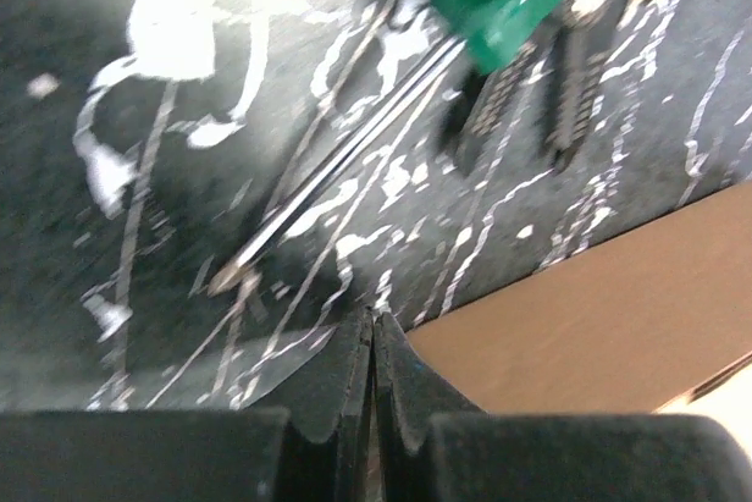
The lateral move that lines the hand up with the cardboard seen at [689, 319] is 10.2 cm right.
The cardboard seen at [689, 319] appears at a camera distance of 16.8 cm.
